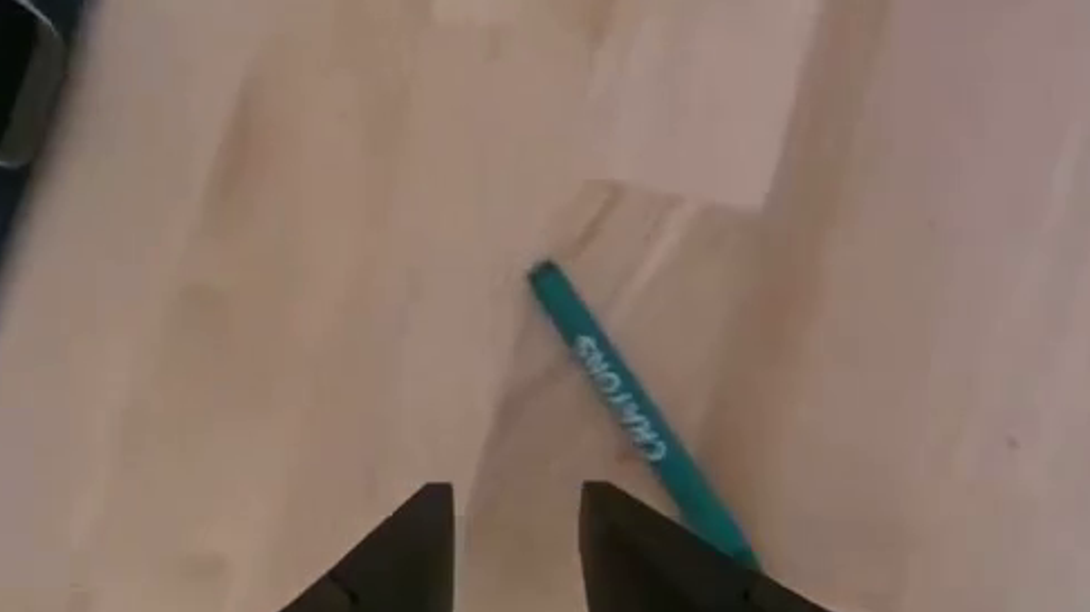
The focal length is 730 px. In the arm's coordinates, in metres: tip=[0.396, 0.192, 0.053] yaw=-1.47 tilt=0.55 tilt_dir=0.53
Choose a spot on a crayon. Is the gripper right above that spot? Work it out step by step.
Crayon: at (638, 415)
Where the gripper would land: (568, 502)
Offset right in the picture ~ 0.016 m
Offset up in the picture ~ 0.018 m
Picture right, in the arm's axes = (cos(yaw), sin(yaw)) = (cos(-1.47), sin(-1.47)) = (0.101, -0.995)
Picture up, in the arm's axes = (-sin(yaw), cos(yaw)) = (0.995, 0.101)
Move = offset right * picture right + offset up * picture up = 0.016 * (0.101, -0.995) + 0.018 * (0.995, 0.101) = (0.020, -0.014) m
New position = tip + move = (0.396, 0.192) + (0.020, -0.014) = (0.416, 0.178) m
Distance to move = sqrt(0.020**2 + (-0.014)**2) = 0.024 m
Lined up (within 0.02 m)? 0.024 >= 0.02, so no
